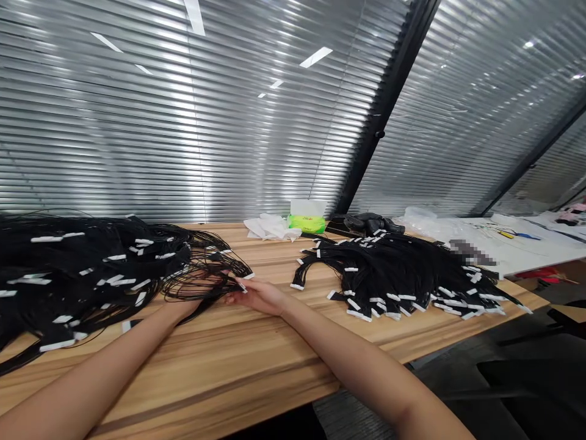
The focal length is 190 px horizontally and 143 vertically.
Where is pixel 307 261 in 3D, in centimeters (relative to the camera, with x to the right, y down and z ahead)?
(3.9, 15.0, 52.6)

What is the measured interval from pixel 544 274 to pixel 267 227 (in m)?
2.348

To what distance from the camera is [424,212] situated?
90.0cm

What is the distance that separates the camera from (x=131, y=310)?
349 millimetres

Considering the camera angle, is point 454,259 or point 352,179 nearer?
point 454,259

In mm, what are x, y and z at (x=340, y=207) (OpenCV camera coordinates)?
(210, -75, 837)

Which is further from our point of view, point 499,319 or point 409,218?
point 409,218

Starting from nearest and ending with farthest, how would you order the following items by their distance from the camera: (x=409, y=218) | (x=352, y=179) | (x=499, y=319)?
(x=499, y=319) → (x=352, y=179) → (x=409, y=218)

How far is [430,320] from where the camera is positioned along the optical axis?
1.317 ft

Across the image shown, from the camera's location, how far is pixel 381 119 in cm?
60.5

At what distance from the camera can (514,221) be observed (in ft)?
3.762

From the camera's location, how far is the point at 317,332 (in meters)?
0.309

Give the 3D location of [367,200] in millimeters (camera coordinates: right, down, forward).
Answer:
(461, -159, 1172)

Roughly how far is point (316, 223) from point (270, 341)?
0.464 m

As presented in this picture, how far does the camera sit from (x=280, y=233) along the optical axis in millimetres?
610

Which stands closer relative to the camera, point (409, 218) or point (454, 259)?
point (454, 259)

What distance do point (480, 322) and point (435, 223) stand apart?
569 millimetres

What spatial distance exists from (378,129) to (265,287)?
70.1 cm

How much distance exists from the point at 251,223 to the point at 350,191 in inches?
16.97

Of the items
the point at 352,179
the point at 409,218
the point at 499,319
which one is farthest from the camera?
the point at 409,218

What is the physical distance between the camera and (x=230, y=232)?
63.8 cm

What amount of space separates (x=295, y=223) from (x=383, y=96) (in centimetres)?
58.6

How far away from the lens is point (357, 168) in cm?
71.3
